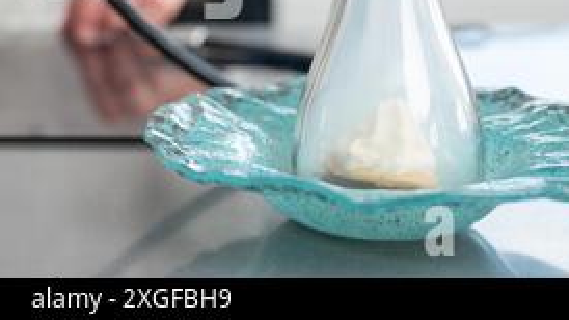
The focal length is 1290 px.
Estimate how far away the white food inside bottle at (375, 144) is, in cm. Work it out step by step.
Endpoints: (327, 158), (435, 158)
True span: about 3.3 cm
Span in the image = 435 - 327 = 108 px
Distance = focal length * true span / span in the image = 1290 * 3.3 / 108 = 39.4 cm
